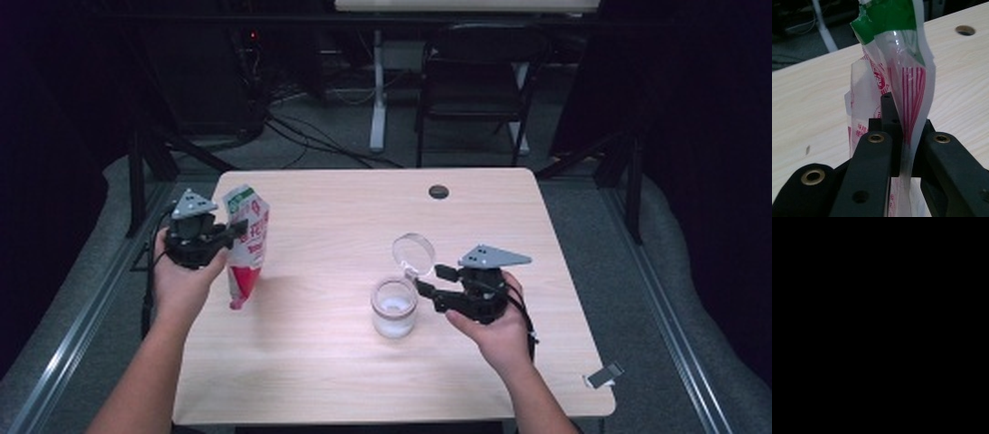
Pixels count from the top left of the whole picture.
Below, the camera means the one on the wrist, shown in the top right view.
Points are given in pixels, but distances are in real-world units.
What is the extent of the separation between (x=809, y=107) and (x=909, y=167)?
315mm

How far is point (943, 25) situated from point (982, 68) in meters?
0.176

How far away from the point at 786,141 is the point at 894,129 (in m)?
0.287

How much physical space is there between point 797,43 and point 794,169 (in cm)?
149.3

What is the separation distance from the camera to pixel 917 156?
0.082 meters

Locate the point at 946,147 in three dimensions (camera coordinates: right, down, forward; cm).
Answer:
(2.4, 1.4, 7.1)

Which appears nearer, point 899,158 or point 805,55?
point 899,158

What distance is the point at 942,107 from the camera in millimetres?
347

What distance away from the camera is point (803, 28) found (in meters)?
1.682

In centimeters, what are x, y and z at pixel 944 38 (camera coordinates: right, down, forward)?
(15.5, -17.1, 47.4)

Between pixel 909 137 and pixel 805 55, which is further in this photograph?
pixel 805 55

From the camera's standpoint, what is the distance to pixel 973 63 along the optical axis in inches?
16.27

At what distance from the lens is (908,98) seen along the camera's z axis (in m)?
0.078

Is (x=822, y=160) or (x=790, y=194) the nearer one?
(x=790, y=194)

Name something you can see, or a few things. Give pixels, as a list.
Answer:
- pouch (898, 63)

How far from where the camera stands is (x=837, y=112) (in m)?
0.351

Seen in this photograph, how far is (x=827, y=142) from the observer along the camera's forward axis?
315 millimetres

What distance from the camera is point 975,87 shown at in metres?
0.373
